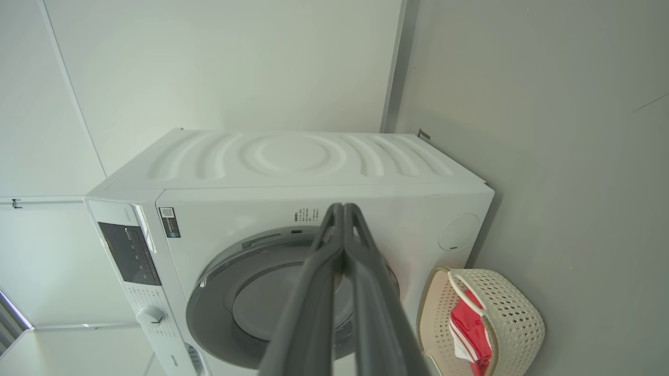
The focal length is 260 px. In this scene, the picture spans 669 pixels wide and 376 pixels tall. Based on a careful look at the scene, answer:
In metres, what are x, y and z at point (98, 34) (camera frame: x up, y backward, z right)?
(0.437, -0.610, -0.590)

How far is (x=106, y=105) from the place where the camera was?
0.69 metres

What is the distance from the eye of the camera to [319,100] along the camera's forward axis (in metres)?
0.77

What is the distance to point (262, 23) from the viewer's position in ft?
2.15

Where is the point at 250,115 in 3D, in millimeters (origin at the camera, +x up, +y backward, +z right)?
(280, -769, -252)

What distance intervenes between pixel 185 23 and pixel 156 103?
226 millimetres

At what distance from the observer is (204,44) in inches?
25.72

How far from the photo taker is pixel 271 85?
0.73 m

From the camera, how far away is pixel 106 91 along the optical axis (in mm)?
670

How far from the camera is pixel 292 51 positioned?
693 mm

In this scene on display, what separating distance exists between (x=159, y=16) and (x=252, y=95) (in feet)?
0.91

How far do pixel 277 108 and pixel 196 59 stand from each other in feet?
0.78

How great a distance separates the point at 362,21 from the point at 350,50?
0.262ft

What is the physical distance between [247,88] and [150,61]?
24.4 cm

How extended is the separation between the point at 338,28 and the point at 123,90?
0.60m

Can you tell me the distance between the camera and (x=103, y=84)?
664mm

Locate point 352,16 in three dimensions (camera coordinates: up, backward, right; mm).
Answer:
(519, -684, 49)

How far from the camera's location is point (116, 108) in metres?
0.70
